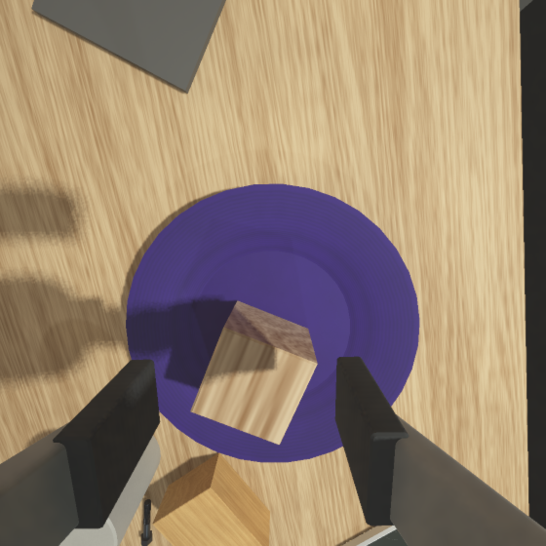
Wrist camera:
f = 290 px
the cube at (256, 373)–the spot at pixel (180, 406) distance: 8 centimeters
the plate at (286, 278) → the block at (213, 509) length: 15 centimeters
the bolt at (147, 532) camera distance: 22 centimeters
